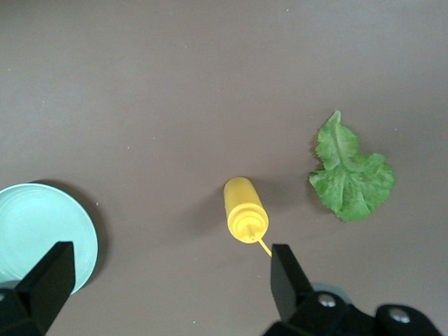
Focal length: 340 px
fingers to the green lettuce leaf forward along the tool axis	339 millimetres.
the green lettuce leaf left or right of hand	Right.
